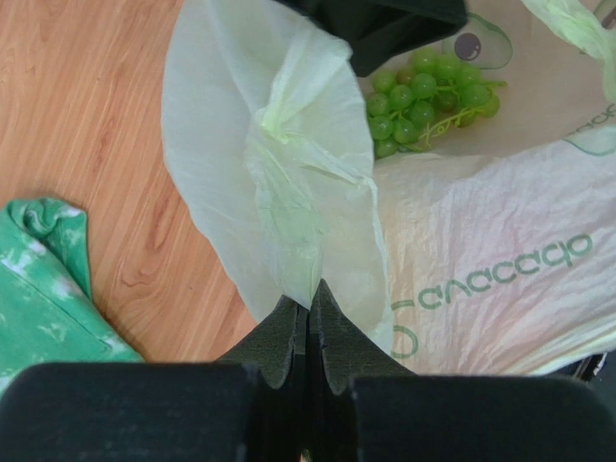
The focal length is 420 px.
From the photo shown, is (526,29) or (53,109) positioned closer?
(526,29)

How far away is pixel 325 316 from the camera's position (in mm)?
102

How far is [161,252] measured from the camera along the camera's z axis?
385 millimetres

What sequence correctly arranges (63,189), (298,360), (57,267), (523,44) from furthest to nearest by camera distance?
1. (63,189)
2. (57,267)
3. (523,44)
4. (298,360)

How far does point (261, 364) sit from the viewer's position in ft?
0.242

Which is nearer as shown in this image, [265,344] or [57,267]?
[265,344]

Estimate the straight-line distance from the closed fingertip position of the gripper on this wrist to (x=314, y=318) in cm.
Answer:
4.7

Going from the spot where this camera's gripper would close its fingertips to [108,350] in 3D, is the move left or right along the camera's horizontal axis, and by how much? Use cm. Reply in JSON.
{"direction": "left", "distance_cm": 17.9}

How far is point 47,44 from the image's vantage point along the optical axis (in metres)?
0.386

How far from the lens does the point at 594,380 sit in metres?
0.352

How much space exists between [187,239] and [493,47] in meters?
0.311

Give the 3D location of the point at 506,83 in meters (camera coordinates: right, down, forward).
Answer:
(0.161, -0.120, 0.336)

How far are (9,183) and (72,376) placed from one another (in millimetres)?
455

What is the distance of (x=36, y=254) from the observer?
0.359 m

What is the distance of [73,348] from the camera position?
372 mm

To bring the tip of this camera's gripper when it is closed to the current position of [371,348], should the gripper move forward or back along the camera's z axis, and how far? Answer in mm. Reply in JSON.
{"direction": "back", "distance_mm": 65}

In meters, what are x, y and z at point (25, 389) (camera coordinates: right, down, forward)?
(-0.022, 0.012, 0.032)

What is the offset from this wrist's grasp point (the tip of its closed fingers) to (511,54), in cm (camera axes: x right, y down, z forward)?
(16.6, -16.4, 18.9)

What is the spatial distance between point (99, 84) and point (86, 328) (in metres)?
0.222

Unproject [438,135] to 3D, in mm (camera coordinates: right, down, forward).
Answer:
(106, -77, 338)

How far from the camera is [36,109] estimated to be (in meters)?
0.390

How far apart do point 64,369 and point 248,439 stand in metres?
0.016

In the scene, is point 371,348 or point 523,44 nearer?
point 371,348

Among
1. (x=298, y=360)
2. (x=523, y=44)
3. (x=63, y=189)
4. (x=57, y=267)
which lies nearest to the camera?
(x=298, y=360)

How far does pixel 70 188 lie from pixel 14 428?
1.368 ft

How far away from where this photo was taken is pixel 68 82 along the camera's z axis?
38.6 centimetres

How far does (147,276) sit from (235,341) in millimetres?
101
